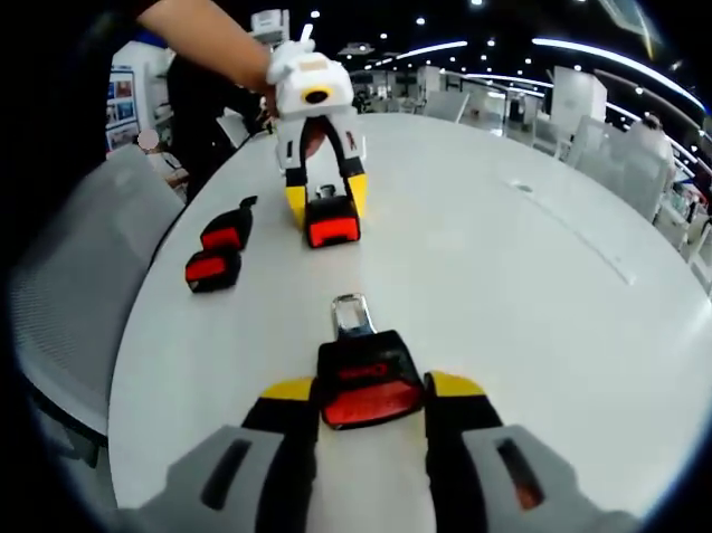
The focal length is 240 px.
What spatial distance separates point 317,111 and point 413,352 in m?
0.230

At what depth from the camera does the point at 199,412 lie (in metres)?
0.108

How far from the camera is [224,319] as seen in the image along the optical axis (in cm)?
16.9

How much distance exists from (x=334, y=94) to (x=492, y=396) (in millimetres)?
270

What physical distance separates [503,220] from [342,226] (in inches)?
8.08

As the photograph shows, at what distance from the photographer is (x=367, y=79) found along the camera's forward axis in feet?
15.984

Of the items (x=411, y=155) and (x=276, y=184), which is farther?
(x=411, y=155)

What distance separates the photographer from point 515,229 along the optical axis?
0.238 metres

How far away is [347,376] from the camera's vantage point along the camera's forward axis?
0.335 ft

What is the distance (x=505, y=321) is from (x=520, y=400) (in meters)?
0.063

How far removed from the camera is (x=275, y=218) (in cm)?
28.6

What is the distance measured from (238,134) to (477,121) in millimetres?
5586

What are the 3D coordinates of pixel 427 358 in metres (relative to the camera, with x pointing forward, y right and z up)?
(0.136, 0.045, -0.057)

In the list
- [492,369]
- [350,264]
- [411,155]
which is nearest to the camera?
[492,369]

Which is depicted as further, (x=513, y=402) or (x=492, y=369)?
(x=492, y=369)

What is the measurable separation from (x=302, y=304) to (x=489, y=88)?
265.53 inches

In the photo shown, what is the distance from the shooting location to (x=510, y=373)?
0.385ft

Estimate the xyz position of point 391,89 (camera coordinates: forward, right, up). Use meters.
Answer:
(4.866, 0.888, 4.630)

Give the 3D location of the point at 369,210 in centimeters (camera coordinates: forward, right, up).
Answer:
(28.1, 1.6, 6.8)

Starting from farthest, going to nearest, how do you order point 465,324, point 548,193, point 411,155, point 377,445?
point 411,155 > point 548,193 > point 465,324 > point 377,445

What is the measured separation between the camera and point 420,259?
0.206 meters

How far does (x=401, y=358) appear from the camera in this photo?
0.110 m
